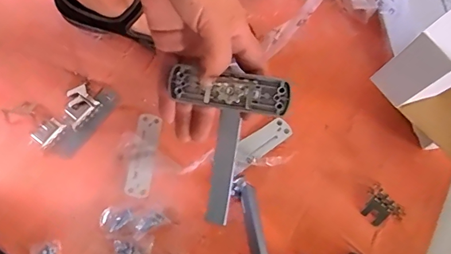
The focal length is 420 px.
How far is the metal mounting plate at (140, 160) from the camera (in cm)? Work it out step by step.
Endpoints: (150, 114), (135, 197)
True size: about 9.7 cm
Size in pixels = sqrt((150 - 135)^2 + (197 - 114)^2) = 84 px
Depth = focal length * true size / size in pixels = 420 * 9.7 / 84 = 48.5 cm
